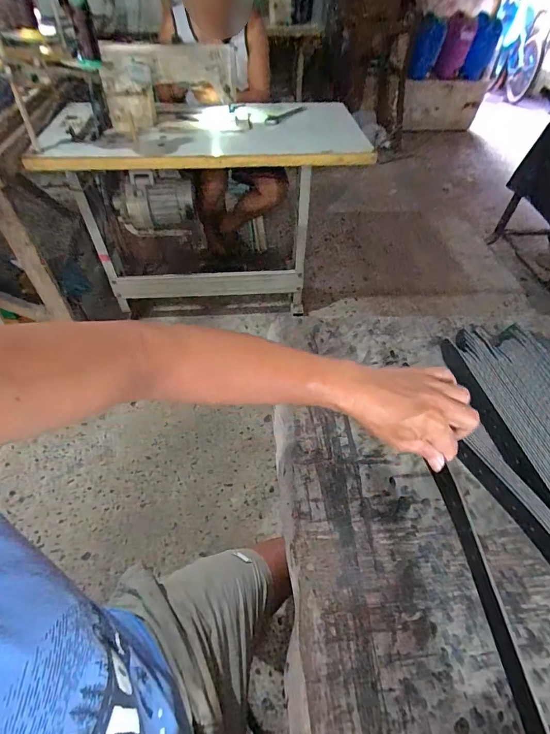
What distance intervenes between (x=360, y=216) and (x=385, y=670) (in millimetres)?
2463

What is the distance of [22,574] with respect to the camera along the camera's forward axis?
0.709ft

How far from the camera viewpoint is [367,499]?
1.473ft

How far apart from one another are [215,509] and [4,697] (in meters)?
1.072

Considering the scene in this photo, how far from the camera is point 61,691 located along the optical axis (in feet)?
0.680

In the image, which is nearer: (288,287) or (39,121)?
(39,121)

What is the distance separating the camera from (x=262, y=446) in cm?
134.5

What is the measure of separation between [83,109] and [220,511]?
1.318 meters

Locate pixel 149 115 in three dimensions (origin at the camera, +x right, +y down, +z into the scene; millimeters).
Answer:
(-398, -795, 1204)

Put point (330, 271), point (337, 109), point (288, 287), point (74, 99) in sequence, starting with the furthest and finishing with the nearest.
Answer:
1. point (330, 271)
2. point (288, 287)
3. point (337, 109)
4. point (74, 99)

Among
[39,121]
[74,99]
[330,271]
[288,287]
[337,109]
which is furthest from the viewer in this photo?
[330,271]

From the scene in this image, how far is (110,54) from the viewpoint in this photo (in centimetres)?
100.9

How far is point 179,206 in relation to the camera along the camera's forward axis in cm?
124.8

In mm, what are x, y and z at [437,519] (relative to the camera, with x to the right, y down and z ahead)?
(189, 177, 441)

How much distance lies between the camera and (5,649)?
0.605 feet

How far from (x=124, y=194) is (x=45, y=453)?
896 mm

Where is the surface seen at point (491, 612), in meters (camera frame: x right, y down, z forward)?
(0.221, 0.250, 0.387)

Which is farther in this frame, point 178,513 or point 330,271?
point 330,271

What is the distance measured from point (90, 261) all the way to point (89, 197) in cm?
56.0

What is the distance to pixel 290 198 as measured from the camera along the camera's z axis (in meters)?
1.795

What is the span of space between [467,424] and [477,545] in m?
0.149

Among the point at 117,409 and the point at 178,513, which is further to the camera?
the point at 117,409

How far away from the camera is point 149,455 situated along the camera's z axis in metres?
1.317
